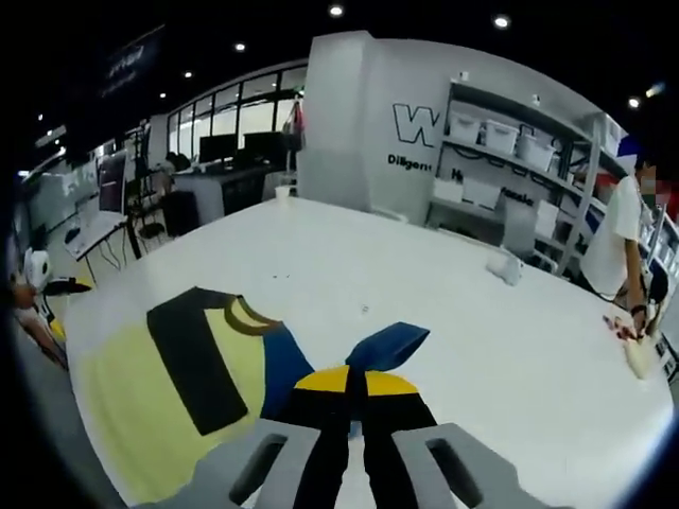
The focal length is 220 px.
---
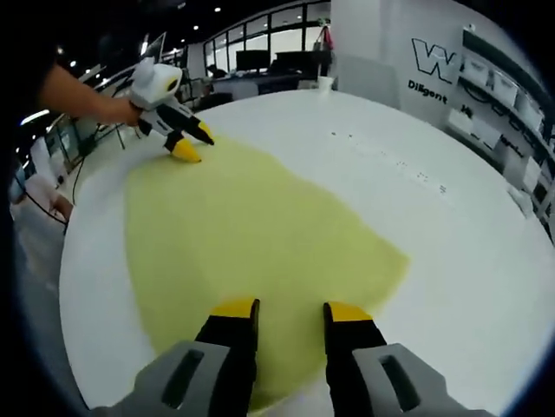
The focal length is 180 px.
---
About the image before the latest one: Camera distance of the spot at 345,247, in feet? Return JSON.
{"answer_ft": 2.2}
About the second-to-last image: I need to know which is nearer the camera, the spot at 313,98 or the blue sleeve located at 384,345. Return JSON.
{"answer": "blue sleeve located at 384,345"}
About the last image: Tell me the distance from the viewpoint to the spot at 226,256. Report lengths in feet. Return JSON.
{"answer_ft": 0.5}
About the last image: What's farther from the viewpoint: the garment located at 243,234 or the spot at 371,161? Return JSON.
{"answer": "spot at 371,161"}
